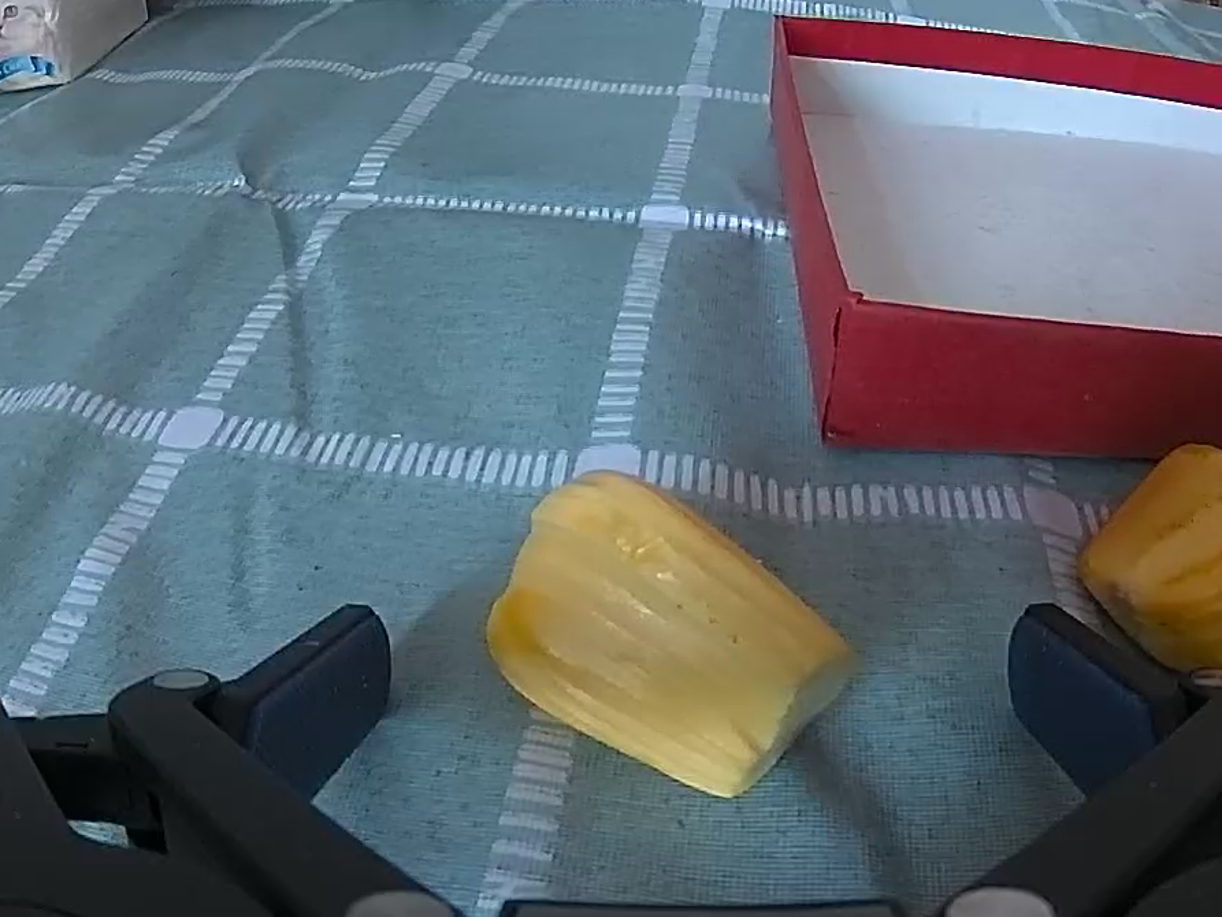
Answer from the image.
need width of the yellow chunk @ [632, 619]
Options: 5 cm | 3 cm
5 cm

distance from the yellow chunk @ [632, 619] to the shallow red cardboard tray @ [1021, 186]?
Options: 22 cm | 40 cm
22 cm

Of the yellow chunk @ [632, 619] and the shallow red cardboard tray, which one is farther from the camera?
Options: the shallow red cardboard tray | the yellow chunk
the shallow red cardboard tray

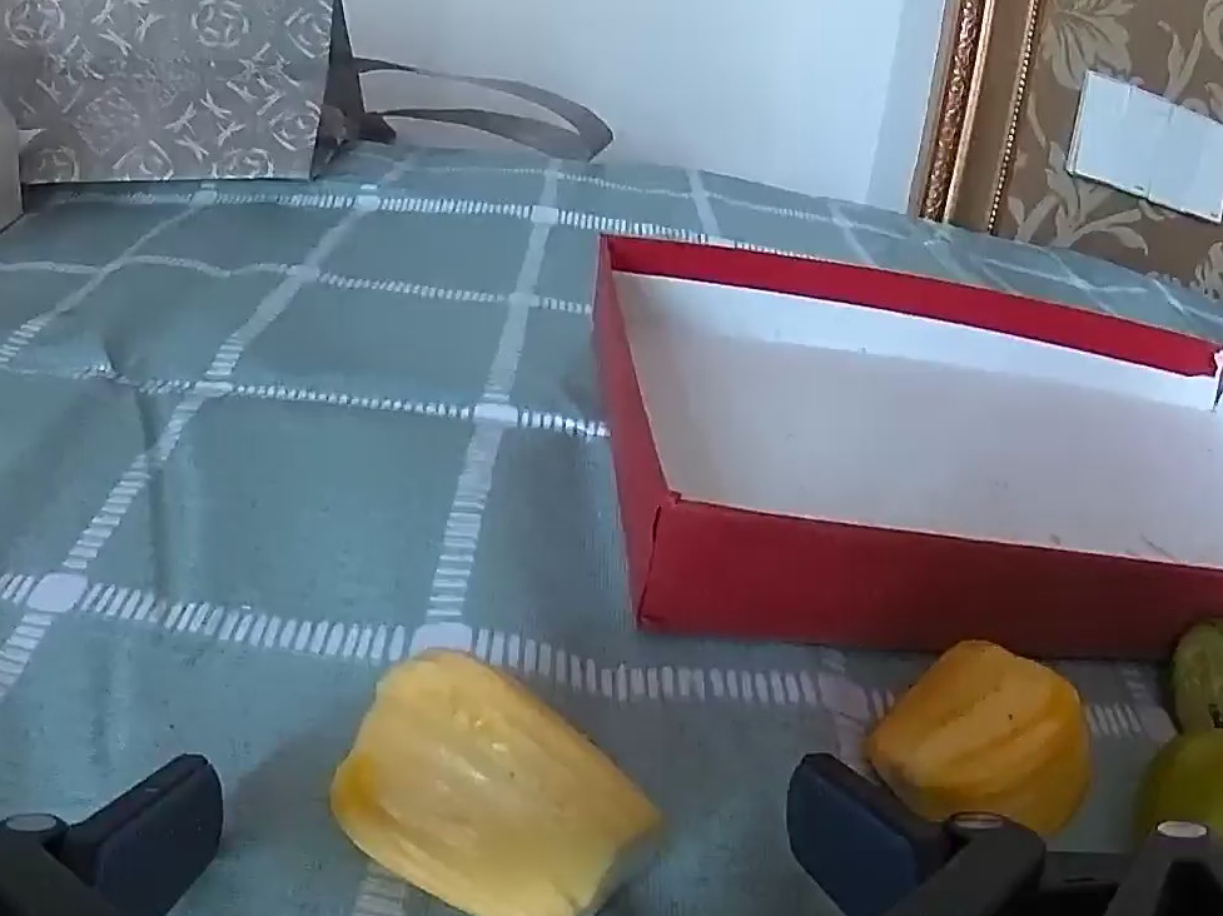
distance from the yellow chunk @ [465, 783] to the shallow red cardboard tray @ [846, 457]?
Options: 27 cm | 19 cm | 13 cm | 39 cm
19 cm

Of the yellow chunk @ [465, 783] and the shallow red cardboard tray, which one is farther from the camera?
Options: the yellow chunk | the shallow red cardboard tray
the shallow red cardboard tray

